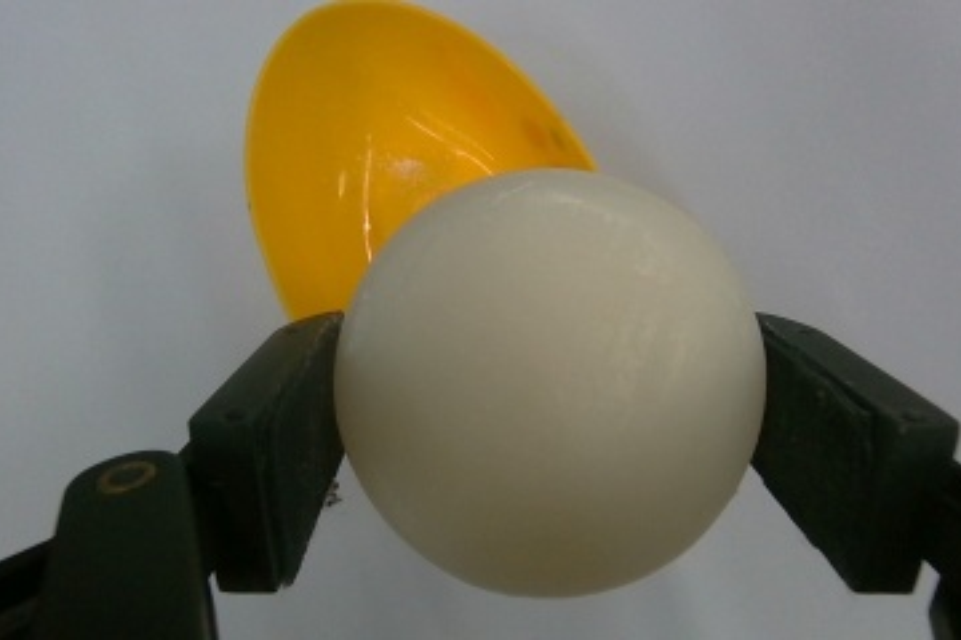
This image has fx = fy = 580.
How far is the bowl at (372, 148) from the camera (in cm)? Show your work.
Actual span: about 7.2 cm
Edge pixels: (249, 203), (506, 59)
Span in the image = sqrt((506 - 249)^2 + (203 - 59)^2) = 295 px
Depth = focal length * actual span / span in the image = 580 * 7.2 / 295 = 14.2 cm
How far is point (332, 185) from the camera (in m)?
0.150
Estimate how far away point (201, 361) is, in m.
0.187
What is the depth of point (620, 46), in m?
0.185
